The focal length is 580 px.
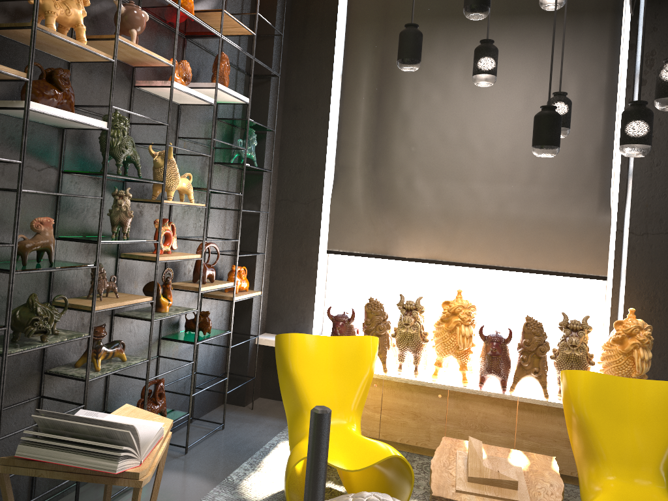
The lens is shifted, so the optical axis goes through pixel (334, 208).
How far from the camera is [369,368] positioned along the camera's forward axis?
3.51 meters

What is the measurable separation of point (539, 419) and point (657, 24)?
2.82m

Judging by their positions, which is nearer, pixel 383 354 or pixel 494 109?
pixel 383 354

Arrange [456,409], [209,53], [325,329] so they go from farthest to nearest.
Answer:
[325,329]
[209,53]
[456,409]

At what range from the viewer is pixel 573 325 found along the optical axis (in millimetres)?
3691

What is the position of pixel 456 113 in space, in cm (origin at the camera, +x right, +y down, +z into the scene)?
(98, -76, 462)

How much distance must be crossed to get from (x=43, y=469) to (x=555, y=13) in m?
2.88

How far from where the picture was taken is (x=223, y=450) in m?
3.85

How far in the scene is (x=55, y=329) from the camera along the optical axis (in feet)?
8.87

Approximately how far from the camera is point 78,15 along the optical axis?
2.68 m

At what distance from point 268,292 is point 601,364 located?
266cm

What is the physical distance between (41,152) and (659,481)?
343 centimetres

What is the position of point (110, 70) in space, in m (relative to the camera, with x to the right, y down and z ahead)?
(-1.24, -0.77, 3.20)

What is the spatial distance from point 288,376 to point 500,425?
151cm

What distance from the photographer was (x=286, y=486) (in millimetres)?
2783

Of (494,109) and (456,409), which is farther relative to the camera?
(494,109)

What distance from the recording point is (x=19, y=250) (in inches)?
98.5

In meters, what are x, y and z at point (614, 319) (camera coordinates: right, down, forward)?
(2.05, 0.81, 4.22)

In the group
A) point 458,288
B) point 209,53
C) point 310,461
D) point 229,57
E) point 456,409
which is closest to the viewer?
point 310,461

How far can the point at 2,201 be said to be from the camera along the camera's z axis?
2585 mm

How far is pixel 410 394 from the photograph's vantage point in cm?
403

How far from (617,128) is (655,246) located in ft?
3.39

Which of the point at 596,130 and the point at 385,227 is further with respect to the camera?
the point at 385,227
